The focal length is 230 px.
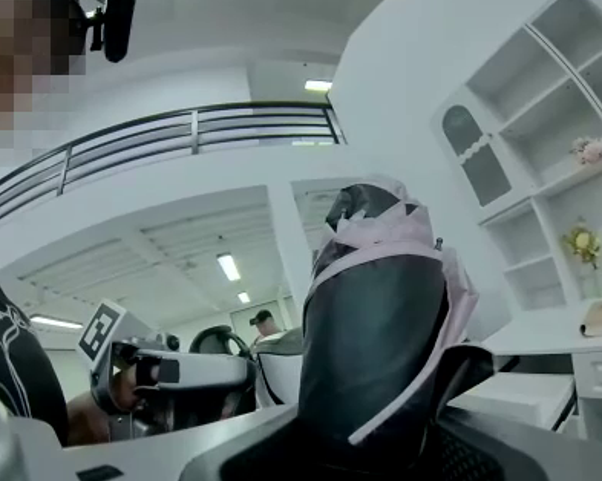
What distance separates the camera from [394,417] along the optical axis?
2.50 inches

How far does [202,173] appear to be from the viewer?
72.29 inches

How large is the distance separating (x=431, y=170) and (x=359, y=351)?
1.725 metres

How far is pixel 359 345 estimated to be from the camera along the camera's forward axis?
3.09 inches

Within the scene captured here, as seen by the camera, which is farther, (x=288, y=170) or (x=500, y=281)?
(x=288, y=170)

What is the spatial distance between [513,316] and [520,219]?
1.775 ft

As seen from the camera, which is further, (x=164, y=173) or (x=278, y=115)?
(x=278, y=115)

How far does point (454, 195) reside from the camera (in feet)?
4.311

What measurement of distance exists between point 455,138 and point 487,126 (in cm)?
19.6

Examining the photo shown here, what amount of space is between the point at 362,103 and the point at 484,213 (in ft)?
5.420

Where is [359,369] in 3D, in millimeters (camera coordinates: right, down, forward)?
(20, 48, 75)

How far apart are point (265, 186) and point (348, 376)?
194.6 cm

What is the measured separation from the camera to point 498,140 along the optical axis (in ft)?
2.676

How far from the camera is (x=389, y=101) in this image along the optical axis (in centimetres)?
172.3

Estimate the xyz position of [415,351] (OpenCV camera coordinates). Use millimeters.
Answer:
(42, 41, 72)

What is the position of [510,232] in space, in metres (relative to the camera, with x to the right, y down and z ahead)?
(1.153, -0.101, 0.974)

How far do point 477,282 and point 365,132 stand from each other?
165.3cm

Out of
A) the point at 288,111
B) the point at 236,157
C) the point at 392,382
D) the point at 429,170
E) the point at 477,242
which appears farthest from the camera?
the point at 288,111

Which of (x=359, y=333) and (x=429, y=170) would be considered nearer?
(x=359, y=333)

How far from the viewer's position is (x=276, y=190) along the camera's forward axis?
6.331 ft

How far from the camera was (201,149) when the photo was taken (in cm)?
200.8

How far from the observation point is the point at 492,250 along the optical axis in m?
0.924

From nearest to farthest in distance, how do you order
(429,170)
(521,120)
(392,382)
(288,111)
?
1. (392,382)
2. (521,120)
3. (429,170)
4. (288,111)
